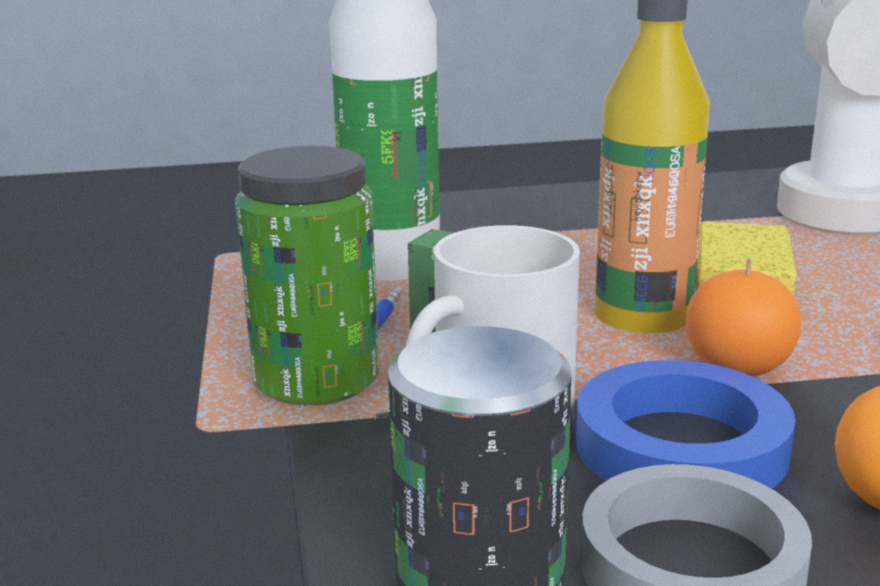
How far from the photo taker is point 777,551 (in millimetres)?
483

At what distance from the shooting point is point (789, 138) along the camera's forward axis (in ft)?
14.069

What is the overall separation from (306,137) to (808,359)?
358.3 cm

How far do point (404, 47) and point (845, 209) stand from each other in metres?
0.387

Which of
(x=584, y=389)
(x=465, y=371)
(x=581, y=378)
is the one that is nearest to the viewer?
(x=465, y=371)

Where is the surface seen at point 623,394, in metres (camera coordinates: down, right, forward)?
(0.056, 0.102, 0.601)

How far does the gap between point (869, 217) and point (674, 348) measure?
0.282 metres

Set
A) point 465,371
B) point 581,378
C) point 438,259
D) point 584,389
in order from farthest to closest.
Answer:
1. point 581,378
2. point 584,389
3. point 438,259
4. point 465,371

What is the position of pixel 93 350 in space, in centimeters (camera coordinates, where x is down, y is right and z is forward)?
(13.7, -82.9, 260.0)

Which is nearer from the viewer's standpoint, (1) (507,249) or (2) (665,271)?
(1) (507,249)

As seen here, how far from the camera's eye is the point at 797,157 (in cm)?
403.4

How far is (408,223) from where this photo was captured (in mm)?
796

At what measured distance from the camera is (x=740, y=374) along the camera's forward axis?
608 mm

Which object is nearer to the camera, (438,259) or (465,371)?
(465,371)

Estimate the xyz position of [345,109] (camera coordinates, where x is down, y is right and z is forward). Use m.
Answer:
(-0.131, -0.067, 0.771)

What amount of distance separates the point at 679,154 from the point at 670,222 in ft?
0.146

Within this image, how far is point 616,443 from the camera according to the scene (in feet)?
1.778

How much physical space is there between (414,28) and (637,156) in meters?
0.185

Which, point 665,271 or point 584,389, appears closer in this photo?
point 584,389

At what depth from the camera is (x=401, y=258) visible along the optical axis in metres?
0.804

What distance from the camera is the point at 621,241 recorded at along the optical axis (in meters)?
0.700

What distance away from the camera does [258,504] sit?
1983mm

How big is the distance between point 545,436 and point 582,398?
170 millimetres
